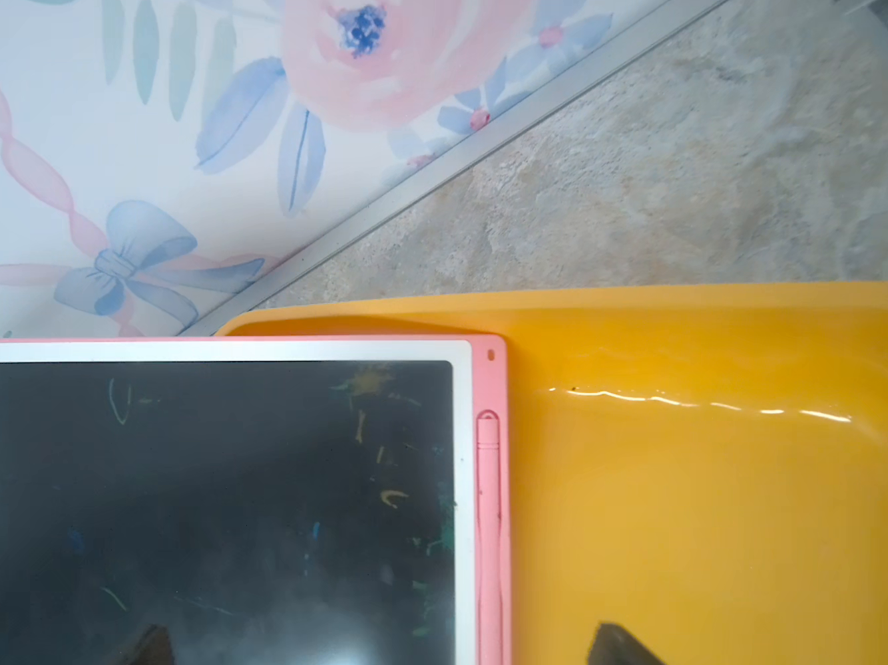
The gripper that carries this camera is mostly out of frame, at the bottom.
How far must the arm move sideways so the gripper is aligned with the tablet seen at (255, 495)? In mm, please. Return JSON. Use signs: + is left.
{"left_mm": 59}

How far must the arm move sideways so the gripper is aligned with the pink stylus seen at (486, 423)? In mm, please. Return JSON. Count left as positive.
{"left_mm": -40}

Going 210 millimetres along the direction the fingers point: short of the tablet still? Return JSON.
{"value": false}

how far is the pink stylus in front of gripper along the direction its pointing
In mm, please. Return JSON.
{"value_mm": 102}

